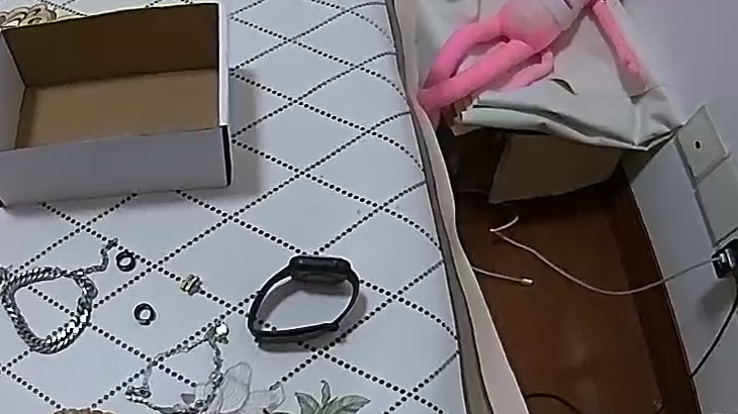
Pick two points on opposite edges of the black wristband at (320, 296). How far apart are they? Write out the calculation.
Real size ≈ 7.2 cm
Edge pixels: (252, 303), (360, 293)
Size in pixels = √((360 − 252)² + (303 − 293)²) = 108 px
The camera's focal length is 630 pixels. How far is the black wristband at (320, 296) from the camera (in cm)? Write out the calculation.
Depth = focal length × real size ÷ size in pixels = 630 × 7.2 ÷ 108 = 42.0 cm
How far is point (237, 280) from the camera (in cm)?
41.4
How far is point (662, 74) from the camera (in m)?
0.794
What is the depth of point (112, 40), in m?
0.438
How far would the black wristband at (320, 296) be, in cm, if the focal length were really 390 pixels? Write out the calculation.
Depth = focal length × real size ÷ size in pixels = 390 × 7.2 ÷ 108 = 26.0 cm
